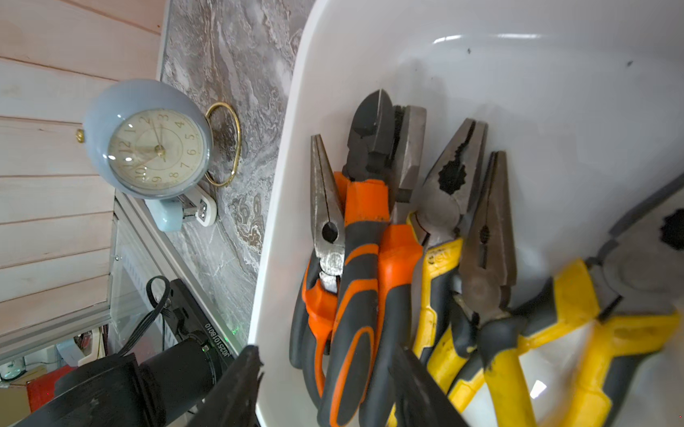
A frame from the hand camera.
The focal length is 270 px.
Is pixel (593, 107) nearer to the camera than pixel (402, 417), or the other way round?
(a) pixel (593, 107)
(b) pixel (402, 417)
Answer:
b
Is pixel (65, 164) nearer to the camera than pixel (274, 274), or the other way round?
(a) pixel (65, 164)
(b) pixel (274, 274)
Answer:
b
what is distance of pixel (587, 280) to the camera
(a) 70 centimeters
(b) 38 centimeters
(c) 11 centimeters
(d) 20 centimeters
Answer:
c
